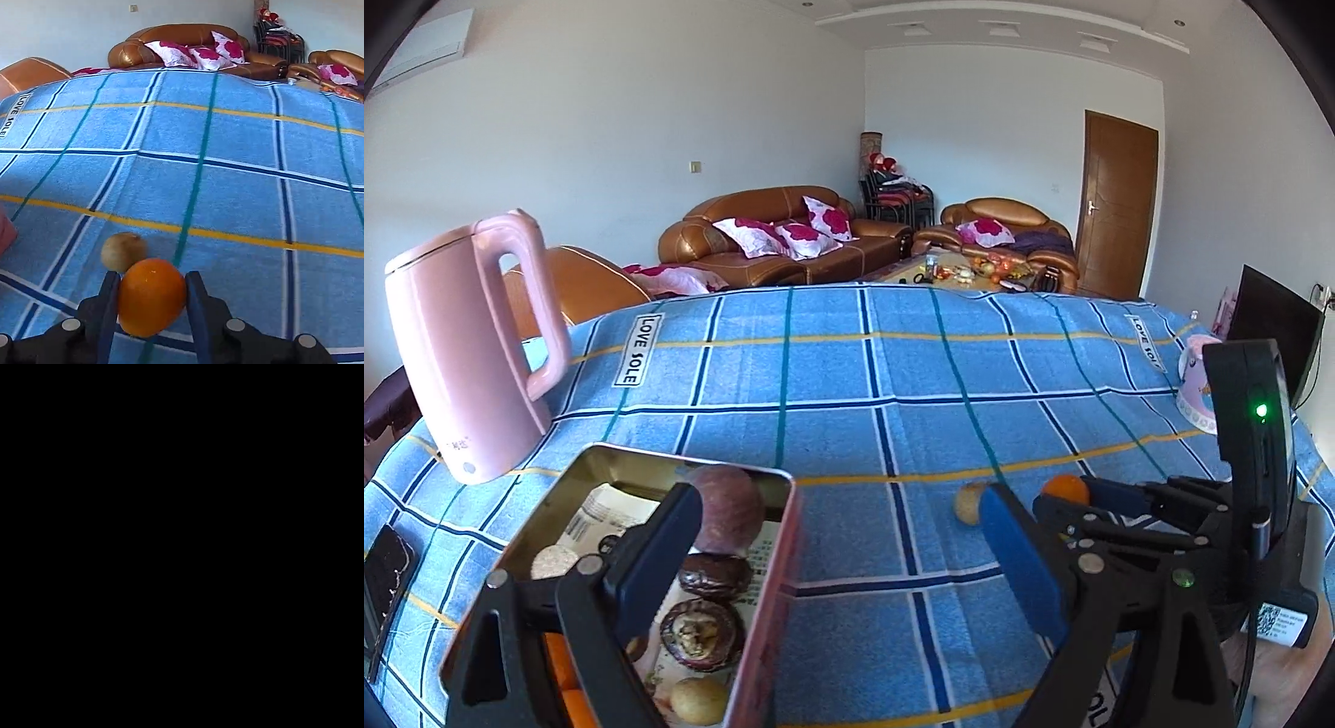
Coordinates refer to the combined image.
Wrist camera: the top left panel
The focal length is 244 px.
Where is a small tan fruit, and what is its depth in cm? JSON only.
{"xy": [123, 251], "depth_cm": 14.3}
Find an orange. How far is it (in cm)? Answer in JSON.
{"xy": [152, 297], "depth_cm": 10.1}
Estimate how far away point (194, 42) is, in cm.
216.6
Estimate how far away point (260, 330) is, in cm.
11.6
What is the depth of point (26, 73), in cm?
91.8
